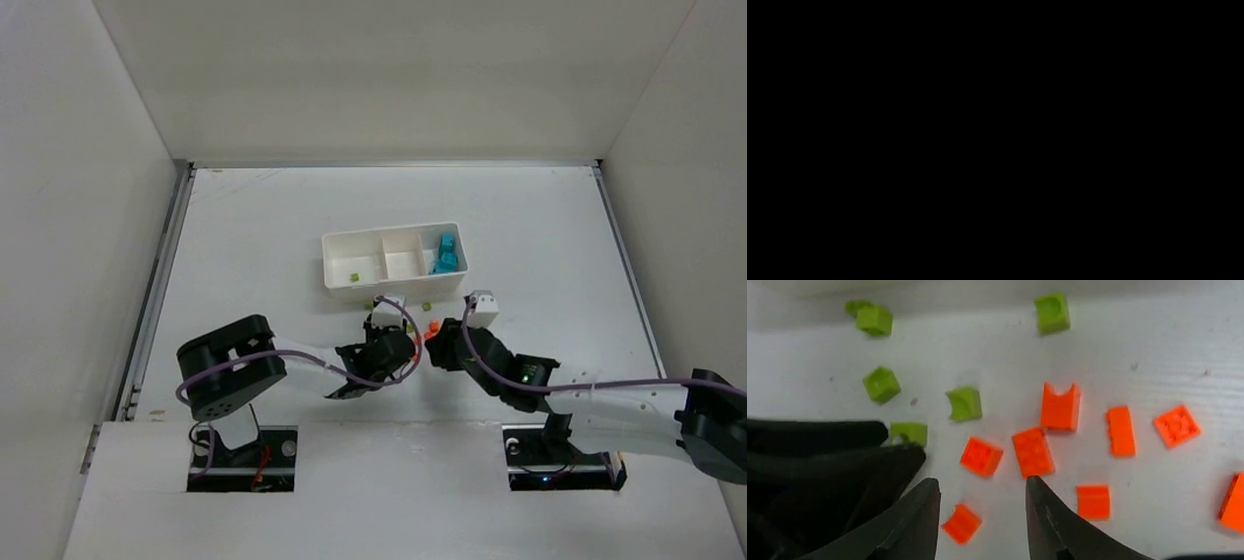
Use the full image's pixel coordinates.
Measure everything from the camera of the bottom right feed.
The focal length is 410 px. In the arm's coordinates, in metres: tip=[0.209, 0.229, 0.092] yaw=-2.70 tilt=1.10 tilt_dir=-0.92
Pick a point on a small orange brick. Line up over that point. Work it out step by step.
Small orange brick: pixel (961, 524)
Going straight down, the gripper lands at: (1041, 492)
Gap right in the image ≈ -0.044 m
Gap up in the image ≈ -0.016 m
Image right, in the arm's axes = (cos(yaw), sin(yaw)) = (cos(-2.70), sin(-2.70)) = (-0.904, -0.427)
Image up, in the arm's axes = (-sin(yaw), cos(yaw)) = (0.427, -0.904)
Move = gap right × image right + gap up × image up = -0.044 × (-0.904, -0.427) + (-0.016) × (0.427, -0.904) = (0.033, 0.033) m
New position = tip + move = (0.209, 0.229) + (0.033, 0.033) = (0.242, 0.262) m
Distance to move = √(0.033² + 0.033²) = 0.047 m
Lined up before moving (within 0.02 m)? 0.047 ≥ 0.02, so no
